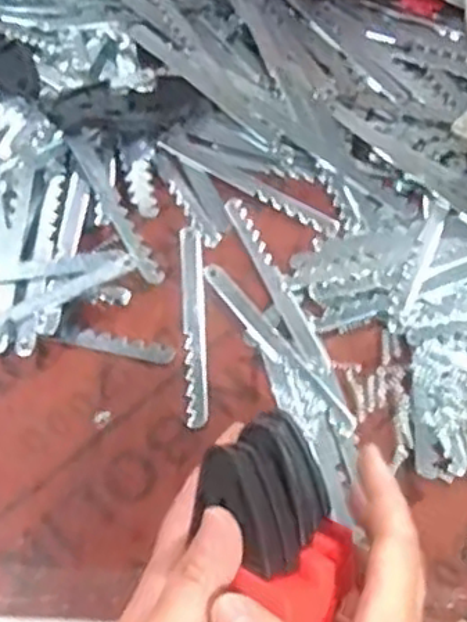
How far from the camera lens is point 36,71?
59.6cm

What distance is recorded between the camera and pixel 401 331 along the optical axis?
1.627ft

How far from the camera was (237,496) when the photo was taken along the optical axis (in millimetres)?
327

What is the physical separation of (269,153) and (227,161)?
3.0 centimetres

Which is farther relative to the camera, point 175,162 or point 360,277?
point 175,162

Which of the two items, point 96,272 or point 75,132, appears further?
point 75,132

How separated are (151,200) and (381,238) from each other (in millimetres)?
157

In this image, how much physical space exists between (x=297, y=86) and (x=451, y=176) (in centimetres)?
13.4

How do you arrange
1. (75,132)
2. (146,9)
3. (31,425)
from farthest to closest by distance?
(146,9) → (75,132) → (31,425)

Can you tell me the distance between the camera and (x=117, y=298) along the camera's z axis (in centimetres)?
53.7

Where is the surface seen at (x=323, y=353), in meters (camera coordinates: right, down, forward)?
(0.055, 0.027, 0.500)

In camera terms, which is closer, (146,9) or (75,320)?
(75,320)

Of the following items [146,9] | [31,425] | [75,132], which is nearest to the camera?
[31,425]

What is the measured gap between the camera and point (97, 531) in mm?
451

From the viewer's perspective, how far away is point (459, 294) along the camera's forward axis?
501 millimetres

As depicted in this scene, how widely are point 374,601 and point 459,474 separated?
15.7 centimetres

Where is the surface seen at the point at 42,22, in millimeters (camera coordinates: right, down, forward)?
(-145, -218, 642)

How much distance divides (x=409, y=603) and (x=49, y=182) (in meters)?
0.379

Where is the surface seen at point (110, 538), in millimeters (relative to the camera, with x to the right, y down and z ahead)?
(-67, 125, 448)

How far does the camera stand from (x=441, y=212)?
540mm

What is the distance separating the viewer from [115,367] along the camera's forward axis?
1.676 feet

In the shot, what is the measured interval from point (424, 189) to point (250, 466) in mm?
295

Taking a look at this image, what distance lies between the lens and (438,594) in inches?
16.63
